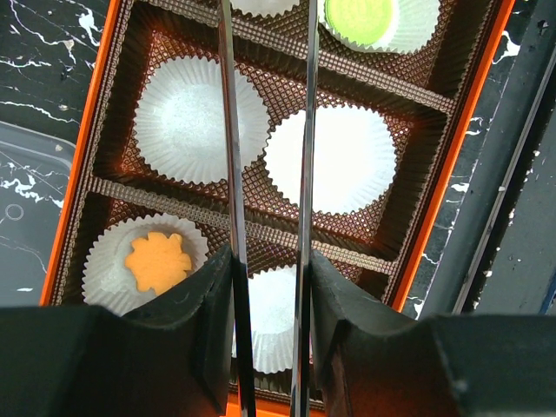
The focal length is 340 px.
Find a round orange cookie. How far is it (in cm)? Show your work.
Position in the image: (159, 264)
Endpoints: (133, 274), (181, 249)
Apparent span = sqrt((181 - 133)^2 + (274 - 249)^2) = 54 px
Actual span: about 3.6 cm
Depth = focal length * actual span / apparent span = 340 * 3.6 / 54 = 22.7 cm
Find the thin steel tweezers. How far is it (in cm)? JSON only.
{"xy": [246, 347], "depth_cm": 11.9}
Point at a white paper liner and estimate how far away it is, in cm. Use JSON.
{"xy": [109, 282], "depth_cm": 22.1}
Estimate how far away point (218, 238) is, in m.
0.233
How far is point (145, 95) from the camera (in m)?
0.191
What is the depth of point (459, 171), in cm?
25.5
